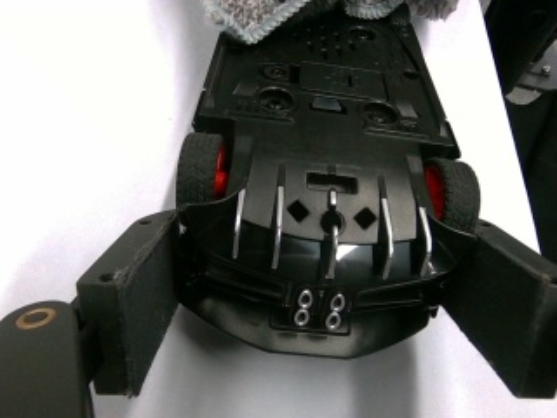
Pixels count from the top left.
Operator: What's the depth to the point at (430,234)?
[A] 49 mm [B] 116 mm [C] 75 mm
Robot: [C]
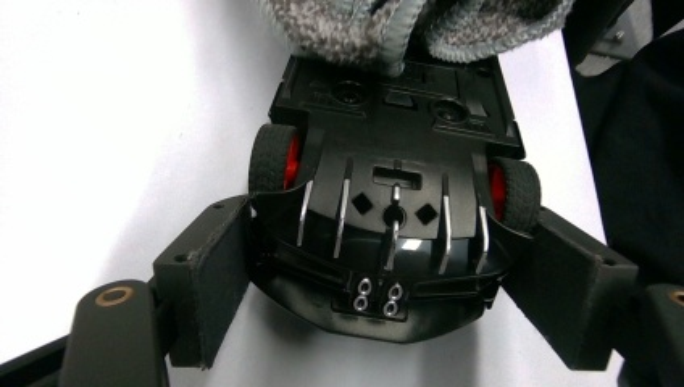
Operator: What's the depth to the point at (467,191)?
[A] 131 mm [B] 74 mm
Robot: [B]
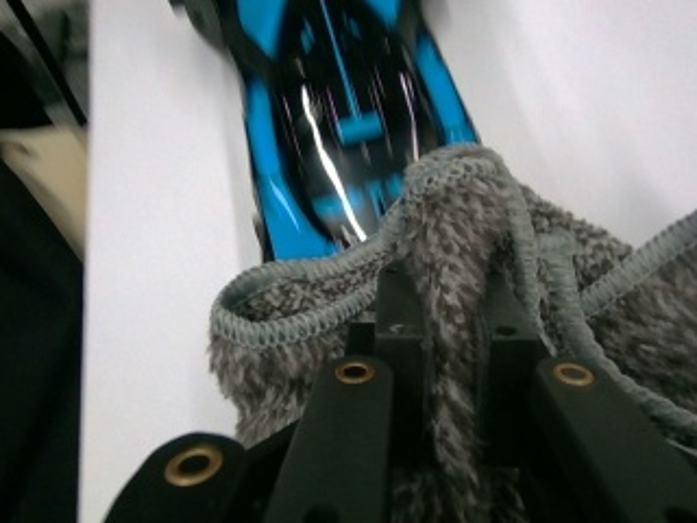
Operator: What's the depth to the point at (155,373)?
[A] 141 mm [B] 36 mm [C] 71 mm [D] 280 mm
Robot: [A]
